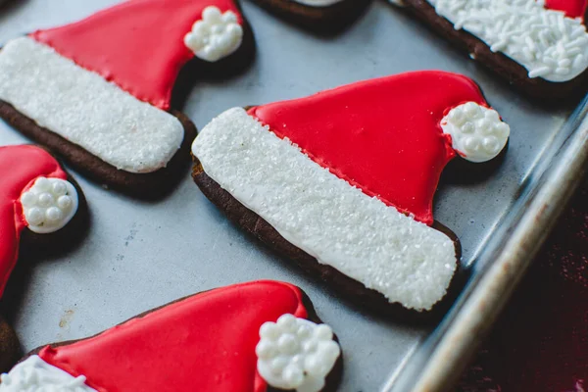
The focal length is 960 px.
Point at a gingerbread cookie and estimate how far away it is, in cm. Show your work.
Location: (354, 179)
Endpoints: (198, 185), (501, 150)
Size in pixels = sqrt((501 - 198)^2 + (185 - 150)^2) = 305 px
Real size: about 8.2 cm
Distance from the camera = focal length * real size / size in pixels = 960 * 8.2 / 305 = 25.8 cm
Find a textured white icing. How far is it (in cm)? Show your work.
Location: (325, 212)
Endpoints: (202, 131), (445, 290)
Size in pixels = sqrt((445 - 202)^2 + (290 - 131)^2) = 290 px
Real size: about 7.6 cm
Distance from the camera = focal length * real size / size in pixels = 960 * 7.6 / 290 = 25.2 cm
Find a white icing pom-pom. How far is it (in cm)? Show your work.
Location: (475, 131)
Endpoints: (447, 115), (503, 147)
Size in pixels = sqrt((503 - 447)^2 + (147 - 115)^2) = 64 px
Real size: about 1.8 cm
Distance from the camera = focal length * real size / size in pixels = 960 * 1.8 / 64 = 27.0 cm
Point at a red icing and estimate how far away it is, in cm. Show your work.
Location: (378, 133)
Endpoints: (249, 112), (449, 137)
Size in pixels = sqrt((449 - 249)^2 + (137 - 112)^2) = 202 px
Real size: about 5.5 cm
Distance from the camera = focal length * real size / size in pixels = 960 * 5.5 / 202 = 26.1 cm
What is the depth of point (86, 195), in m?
0.277
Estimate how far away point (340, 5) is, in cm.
29.0
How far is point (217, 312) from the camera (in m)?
0.246
